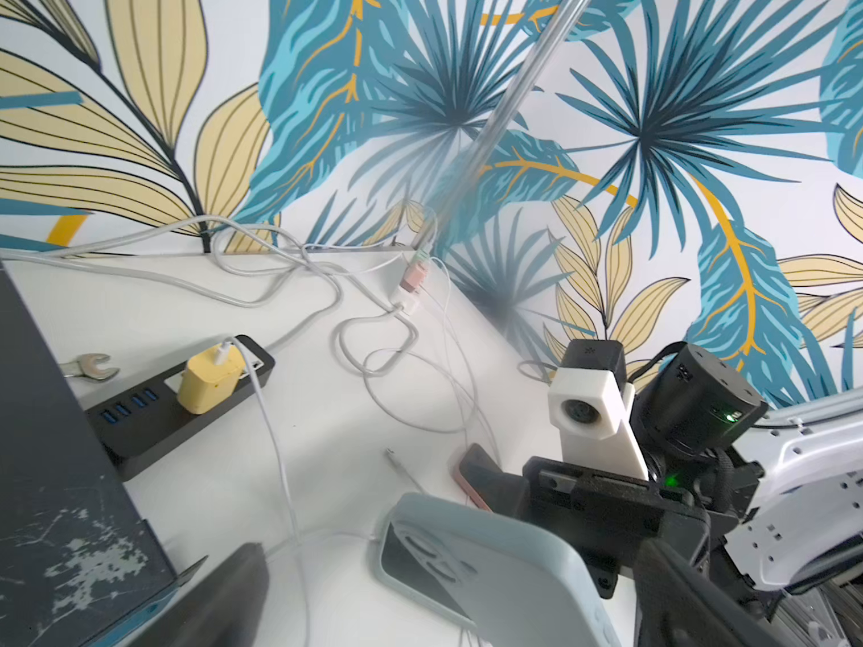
Query: How far do the arm's fingertips sit from the wrench seen at (90,365)?
(1) 25.2cm
(2) 37.5cm
Result: 2
Query: Report the depth value at the yellow charger seen at (210,382).
(1) 10.0cm
(2) 17.3cm
(3) 30.0cm
(4) 5.8cm
Result: 3
Query: depth of the black power strip seen at (153,413)
(1) 30.0cm
(2) 59.6cm
(3) 7.6cm
(4) 15.1cm
Result: 1
Query: Is the yellow charger seen at (210,382) positioned to the left or right of the gripper in this frame?
(1) left
(2) right
Result: 1
